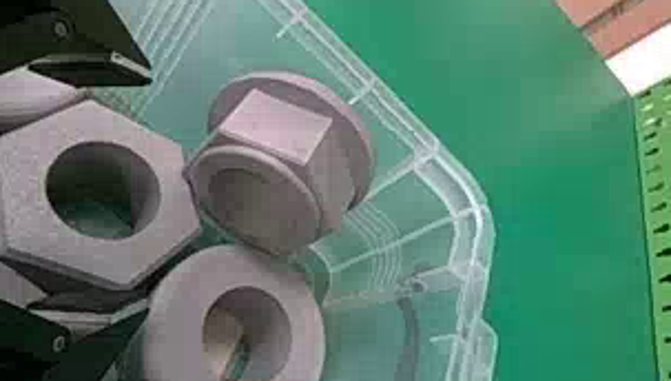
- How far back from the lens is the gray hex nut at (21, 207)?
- ~20.5 cm
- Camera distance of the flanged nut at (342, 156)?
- ~24.5 cm
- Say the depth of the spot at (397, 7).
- ~58.7 cm
